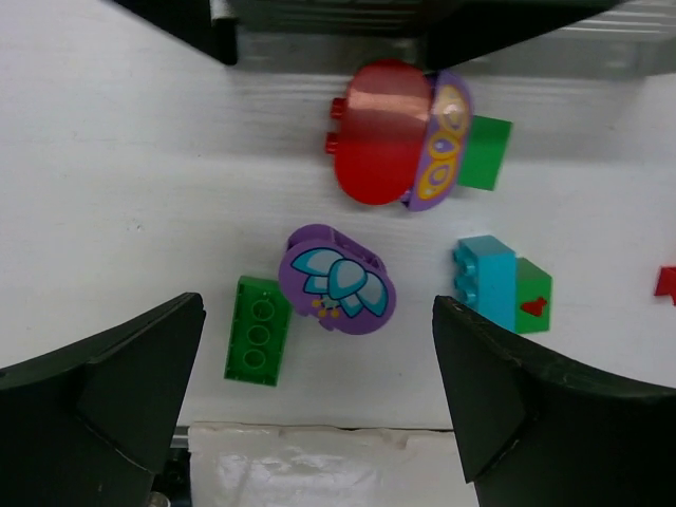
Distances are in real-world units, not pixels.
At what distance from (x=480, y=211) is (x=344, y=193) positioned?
0.076 meters

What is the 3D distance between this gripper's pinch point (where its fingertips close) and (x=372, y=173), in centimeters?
7.3

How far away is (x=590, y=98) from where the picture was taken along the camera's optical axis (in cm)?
21.3

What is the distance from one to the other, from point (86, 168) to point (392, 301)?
17.4 cm

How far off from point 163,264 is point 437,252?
156mm

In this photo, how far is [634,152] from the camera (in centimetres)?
22.3

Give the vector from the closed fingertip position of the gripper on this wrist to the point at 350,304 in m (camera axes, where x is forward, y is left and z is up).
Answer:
(0.062, -0.016, -0.007)

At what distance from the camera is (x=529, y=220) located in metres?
0.233

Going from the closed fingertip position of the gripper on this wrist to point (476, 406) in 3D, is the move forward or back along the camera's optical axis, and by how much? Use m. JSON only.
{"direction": "back", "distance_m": 0.046}

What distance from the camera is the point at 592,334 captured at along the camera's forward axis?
10.16 inches

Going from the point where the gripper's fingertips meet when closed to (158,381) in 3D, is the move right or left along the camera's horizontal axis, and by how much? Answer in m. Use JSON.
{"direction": "left", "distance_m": 0.042}

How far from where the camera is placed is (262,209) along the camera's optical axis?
0.742ft

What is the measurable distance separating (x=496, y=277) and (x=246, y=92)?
157 mm

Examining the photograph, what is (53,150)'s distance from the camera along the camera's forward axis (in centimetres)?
21.3

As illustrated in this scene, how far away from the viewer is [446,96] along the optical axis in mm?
180

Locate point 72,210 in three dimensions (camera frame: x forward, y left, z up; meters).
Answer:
(0.223, 0.140, 0.025)

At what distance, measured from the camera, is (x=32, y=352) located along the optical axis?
24.9 cm

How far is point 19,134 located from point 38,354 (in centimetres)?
12.9

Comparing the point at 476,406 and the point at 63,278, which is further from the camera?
the point at 63,278

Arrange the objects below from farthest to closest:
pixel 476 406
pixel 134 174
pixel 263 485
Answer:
pixel 263 485, pixel 134 174, pixel 476 406

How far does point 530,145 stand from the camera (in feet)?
0.721

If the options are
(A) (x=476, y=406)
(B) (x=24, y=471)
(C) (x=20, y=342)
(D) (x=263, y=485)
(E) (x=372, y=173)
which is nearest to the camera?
(B) (x=24, y=471)

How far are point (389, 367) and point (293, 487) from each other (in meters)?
0.112

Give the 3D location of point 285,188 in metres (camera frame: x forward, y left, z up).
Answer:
(0.223, 0.024, 0.037)

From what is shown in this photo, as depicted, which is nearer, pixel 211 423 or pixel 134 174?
pixel 134 174

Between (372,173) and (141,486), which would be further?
(372,173)

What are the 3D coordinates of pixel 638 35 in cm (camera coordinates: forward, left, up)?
(17.8, -13.4, 9.6)
